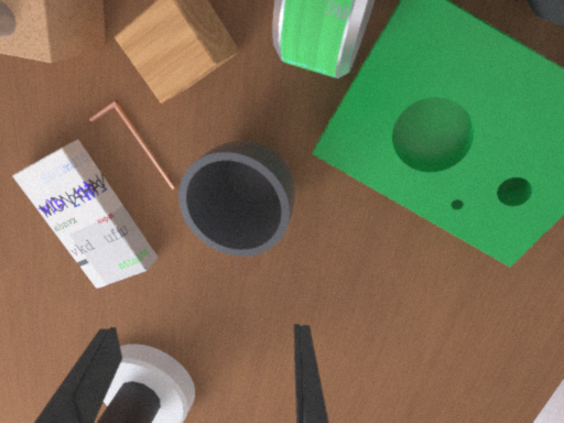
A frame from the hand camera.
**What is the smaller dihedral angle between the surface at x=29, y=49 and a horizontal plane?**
0°.

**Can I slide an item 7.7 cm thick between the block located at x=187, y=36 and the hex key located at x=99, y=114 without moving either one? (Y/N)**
N.

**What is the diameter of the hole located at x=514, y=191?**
1.7 cm.

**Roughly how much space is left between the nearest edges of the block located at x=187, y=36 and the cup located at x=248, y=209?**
3.6 cm.

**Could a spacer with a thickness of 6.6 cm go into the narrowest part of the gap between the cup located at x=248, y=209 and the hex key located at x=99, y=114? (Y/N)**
N.

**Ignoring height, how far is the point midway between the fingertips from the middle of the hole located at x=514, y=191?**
12.4 cm.

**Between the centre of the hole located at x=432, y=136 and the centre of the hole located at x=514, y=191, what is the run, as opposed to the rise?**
5.4 cm.

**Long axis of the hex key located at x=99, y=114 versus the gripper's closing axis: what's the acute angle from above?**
60°.

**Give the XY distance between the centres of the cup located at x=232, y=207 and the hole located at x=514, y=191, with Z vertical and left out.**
15.2 cm.

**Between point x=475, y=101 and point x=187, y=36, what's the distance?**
14.8 cm.

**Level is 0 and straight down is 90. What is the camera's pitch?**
59°.

